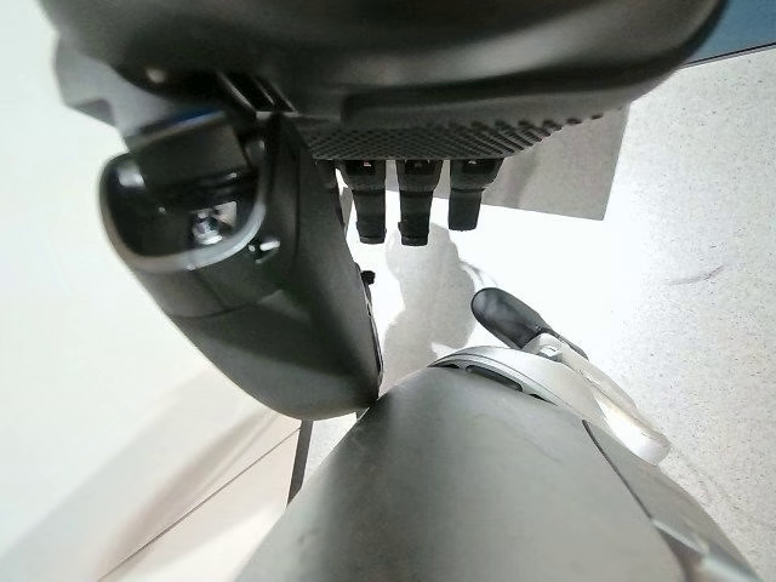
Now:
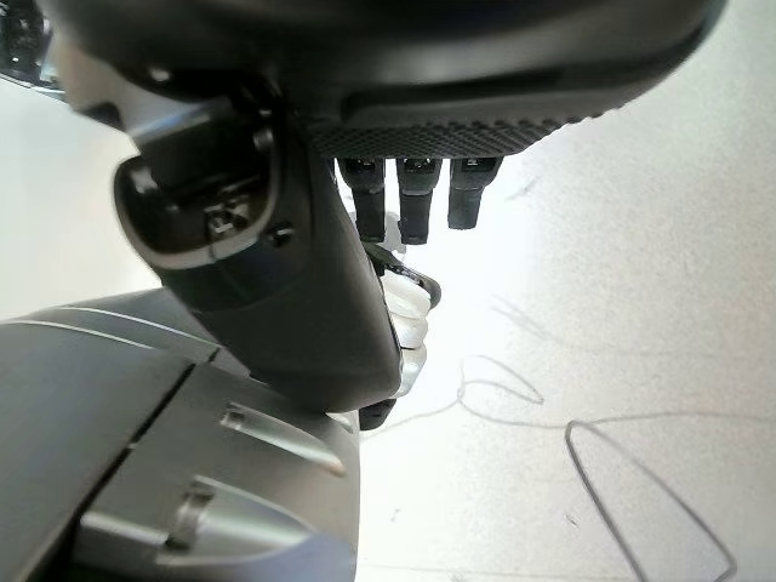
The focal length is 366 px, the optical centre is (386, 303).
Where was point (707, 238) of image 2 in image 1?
out of view
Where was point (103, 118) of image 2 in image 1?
on the gripper
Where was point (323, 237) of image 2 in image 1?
on the gripper
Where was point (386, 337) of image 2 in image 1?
moved
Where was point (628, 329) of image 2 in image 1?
out of view
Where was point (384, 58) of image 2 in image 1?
on the gripper
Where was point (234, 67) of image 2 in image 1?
on the gripper
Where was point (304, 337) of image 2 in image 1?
on the gripper
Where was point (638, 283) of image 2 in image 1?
out of view
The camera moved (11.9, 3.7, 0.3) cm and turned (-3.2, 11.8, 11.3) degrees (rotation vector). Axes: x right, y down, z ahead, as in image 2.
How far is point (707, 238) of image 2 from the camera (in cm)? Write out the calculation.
Same point in image 1: out of view, so can't triangulate
Depth by eye ≈ 58.5 cm
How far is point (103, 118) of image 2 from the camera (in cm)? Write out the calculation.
Same point in image 1: it moves with the camera, so can't triangulate
Depth by eye ≈ 5.0 cm
